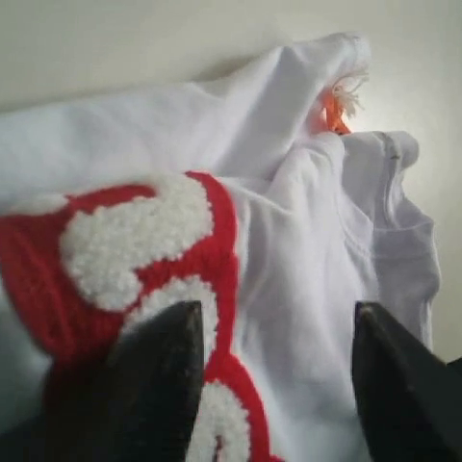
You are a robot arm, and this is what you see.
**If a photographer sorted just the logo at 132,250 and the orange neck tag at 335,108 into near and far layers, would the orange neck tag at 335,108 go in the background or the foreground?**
the background

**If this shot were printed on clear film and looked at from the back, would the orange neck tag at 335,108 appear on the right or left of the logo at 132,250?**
left

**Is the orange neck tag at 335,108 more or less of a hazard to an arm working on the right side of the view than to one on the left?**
more

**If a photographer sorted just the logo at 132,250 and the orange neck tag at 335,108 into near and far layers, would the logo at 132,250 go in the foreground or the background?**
the foreground

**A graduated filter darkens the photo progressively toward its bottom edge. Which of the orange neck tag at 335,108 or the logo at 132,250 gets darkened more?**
the logo

